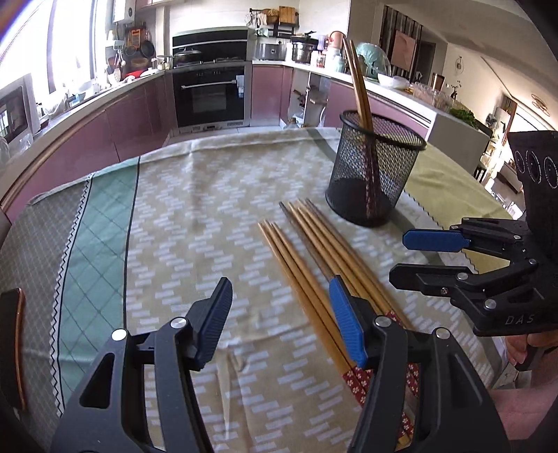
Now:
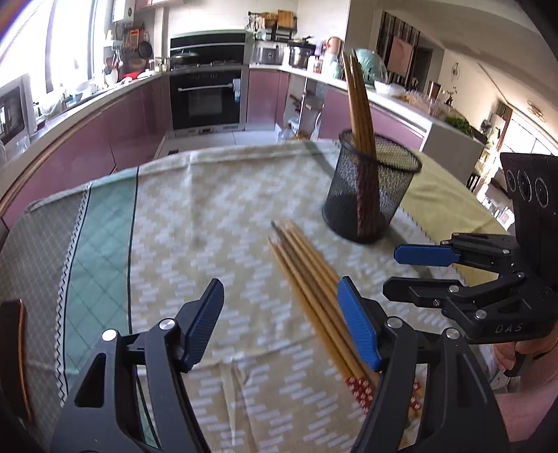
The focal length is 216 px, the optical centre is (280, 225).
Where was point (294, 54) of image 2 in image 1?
[296, 49]
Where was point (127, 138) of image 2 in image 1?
[131, 135]
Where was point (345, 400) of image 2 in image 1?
[350, 392]
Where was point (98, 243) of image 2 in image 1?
[97, 230]
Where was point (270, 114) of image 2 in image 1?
[274, 110]
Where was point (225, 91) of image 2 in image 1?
[228, 88]
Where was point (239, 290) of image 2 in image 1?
[238, 272]
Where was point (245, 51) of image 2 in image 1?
[248, 47]
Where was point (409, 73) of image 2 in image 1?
[413, 67]
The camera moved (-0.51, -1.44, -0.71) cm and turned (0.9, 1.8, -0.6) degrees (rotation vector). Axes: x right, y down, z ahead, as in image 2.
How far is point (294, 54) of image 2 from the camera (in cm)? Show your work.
In image 1: (296, 49)
Lens distortion: too large to triangulate
Estimated depth ≈ 157.2 cm
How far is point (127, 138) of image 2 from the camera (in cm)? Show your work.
In image 1: (131, 135)
Lens distortion: too large to triangulate
Estimated depth ≈ 96.3 cm
